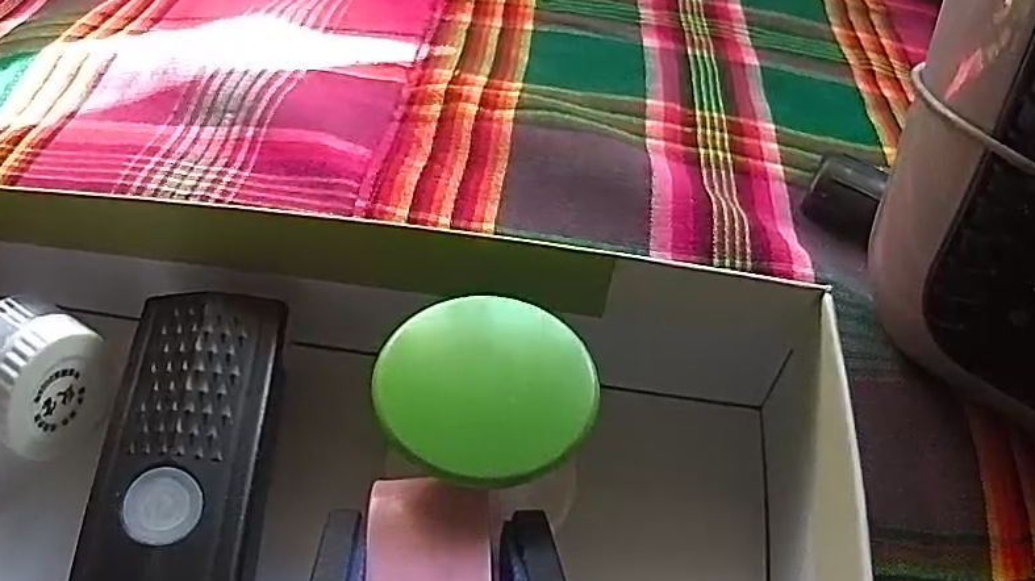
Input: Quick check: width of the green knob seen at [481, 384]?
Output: About 3.3 centimetres, judging by the image.
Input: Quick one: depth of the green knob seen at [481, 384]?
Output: I'd say 11.6 centimetres.
